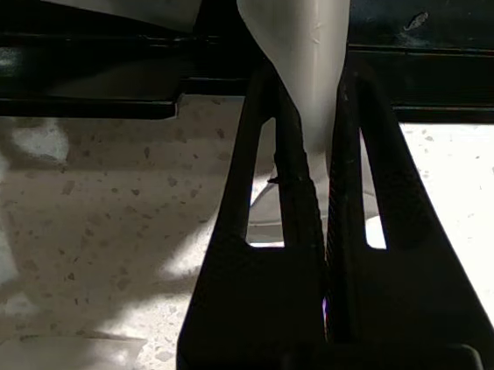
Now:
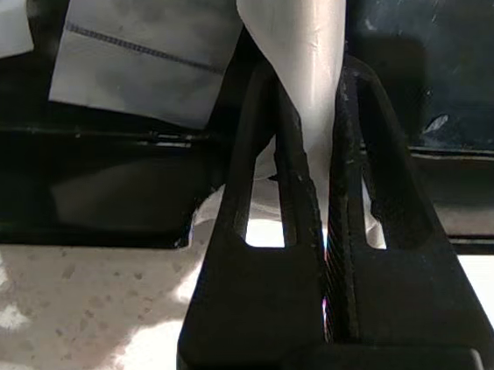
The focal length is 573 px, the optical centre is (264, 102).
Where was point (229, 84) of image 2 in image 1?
out of view
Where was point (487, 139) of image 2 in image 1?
[468, 37]
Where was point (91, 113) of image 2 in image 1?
[82, 16]
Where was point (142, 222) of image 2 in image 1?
[132, 96]
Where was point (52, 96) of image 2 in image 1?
out of view
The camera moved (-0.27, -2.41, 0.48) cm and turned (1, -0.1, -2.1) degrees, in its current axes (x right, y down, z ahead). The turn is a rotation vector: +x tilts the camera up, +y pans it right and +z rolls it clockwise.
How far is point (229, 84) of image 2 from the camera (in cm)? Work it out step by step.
Same point in image 1: out of view, so can't triangulate
Depth by eye ≈ 14.4 cm
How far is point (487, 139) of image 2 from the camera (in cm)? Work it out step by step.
Same point in image 1: (468, 37)
Lens distortion: small
Corrected for the turn = (468, 37) rotated by (-1, 0.1, 2.1) degrees = (471, 55)
Parallax in y = 55 - 139 = -84 px
Pixels from centre = 55 - 102 = -47 px
Depth = (focal length · move down - pixels from centre · move ahead) / parallax = (573 · (-2.41) - (-47) · 0.48) / (-84) = (-1380.93 - (-22.56)) / (-84) = -1358.37 / (-84) = 16.2 cm
